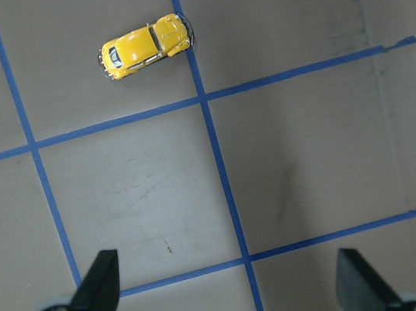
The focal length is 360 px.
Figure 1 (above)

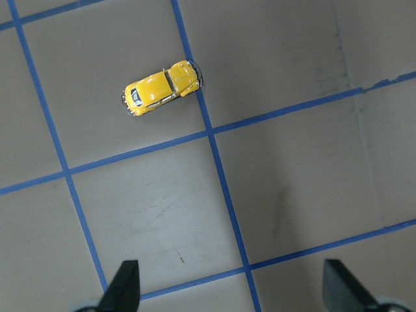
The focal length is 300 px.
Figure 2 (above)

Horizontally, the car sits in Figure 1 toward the left.
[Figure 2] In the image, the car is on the left.
